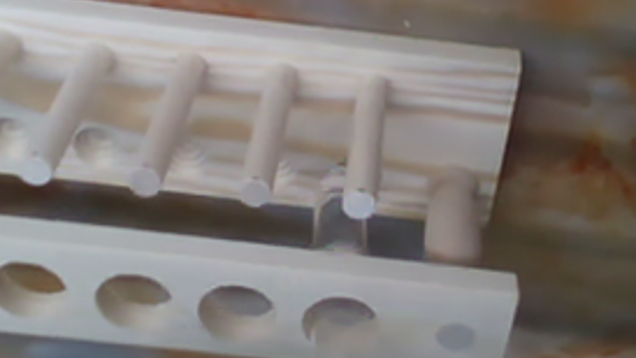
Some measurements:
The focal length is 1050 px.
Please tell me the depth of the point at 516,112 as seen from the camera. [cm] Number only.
34.6

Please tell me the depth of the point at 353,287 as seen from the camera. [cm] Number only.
28.7

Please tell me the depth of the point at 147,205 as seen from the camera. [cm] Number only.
38.0

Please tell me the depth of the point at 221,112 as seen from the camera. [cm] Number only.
34.2

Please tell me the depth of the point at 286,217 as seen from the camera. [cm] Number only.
38.0

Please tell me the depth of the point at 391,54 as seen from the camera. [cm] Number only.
32.6

